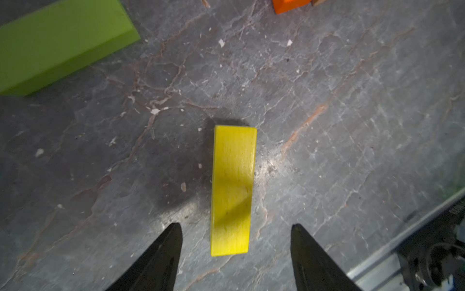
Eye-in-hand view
The real-world length of the yellow block near (235, 138) comes to approximately 0.088m.
Side to side, the width of the yellow block near (235, 138) is about 0.028m.
The yellow block near (235, 138) lies at roughly 0.110m from the camera.
